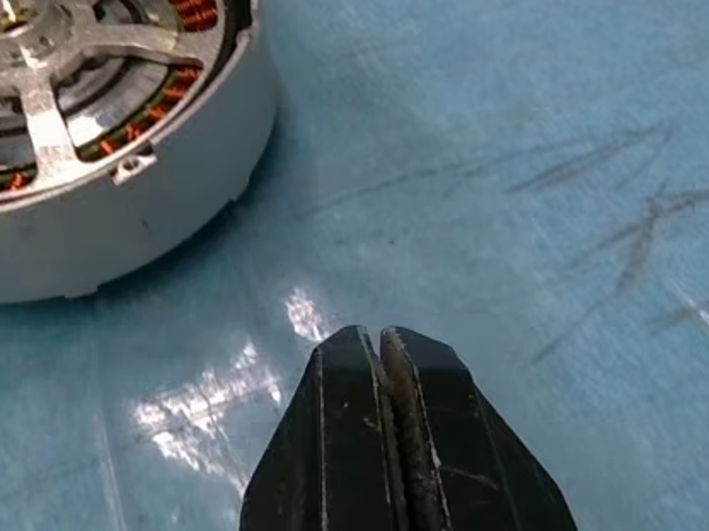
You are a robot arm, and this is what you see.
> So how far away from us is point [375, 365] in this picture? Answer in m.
0.083 meters
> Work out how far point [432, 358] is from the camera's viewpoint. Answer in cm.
8.2 centimeters
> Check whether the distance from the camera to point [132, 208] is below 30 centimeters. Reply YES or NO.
YES
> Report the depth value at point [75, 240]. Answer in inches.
4.3 inches
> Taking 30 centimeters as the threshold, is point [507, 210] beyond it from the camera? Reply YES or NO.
NO
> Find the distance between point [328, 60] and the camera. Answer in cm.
16.0 centimeters
